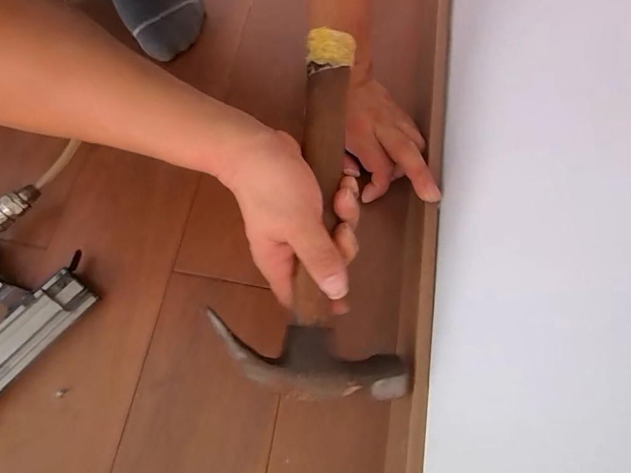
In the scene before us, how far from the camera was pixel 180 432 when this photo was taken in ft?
1.043

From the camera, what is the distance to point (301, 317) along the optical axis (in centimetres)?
27.4

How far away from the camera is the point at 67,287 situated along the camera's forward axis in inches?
12.65

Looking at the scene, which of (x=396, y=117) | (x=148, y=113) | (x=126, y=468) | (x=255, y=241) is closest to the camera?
(x=148, y=113)

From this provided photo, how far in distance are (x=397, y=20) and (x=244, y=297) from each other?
403 mm

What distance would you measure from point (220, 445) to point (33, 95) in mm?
289

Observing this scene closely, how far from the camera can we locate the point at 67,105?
23.0 cm

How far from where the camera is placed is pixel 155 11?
0.431 metres

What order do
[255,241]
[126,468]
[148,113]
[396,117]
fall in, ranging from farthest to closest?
[396,117]
[126,468]
[255,241]
[148,113]

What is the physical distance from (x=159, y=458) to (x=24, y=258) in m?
0.226

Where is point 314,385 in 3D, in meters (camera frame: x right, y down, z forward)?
(-0.001, 0.103, 0.263)

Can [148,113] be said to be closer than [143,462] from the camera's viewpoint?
Yes

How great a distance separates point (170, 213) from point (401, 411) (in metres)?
0.285

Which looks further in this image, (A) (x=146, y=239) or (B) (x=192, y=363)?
(A) (x=146, y=239)

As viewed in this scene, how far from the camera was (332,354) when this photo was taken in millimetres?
271

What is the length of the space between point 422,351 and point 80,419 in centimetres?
28.7

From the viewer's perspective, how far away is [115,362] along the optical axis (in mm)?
329

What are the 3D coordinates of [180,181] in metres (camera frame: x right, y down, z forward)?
(-0.141, -0.058, 0.393)

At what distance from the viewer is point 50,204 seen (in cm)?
38.4

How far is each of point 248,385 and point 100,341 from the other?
0.137 meters

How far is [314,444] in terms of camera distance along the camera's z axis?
1.041 ft

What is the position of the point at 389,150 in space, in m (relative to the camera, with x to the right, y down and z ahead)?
(0.068, -0.080, 0.351)
